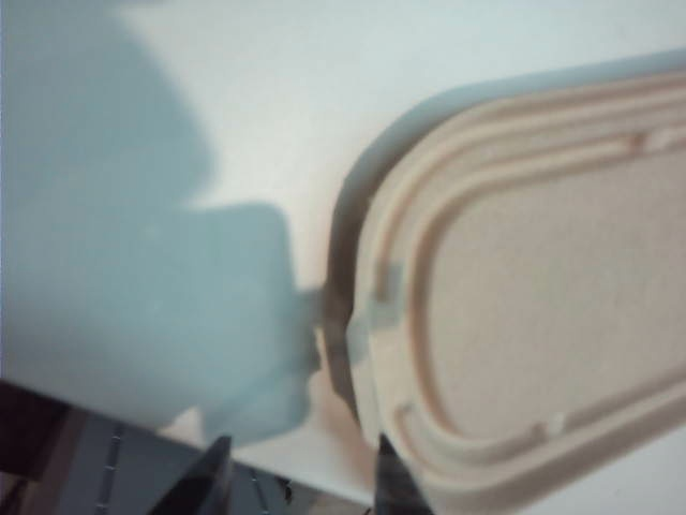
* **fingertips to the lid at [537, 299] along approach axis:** 65 millimeters
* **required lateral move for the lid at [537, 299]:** right
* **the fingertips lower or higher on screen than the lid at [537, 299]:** lower
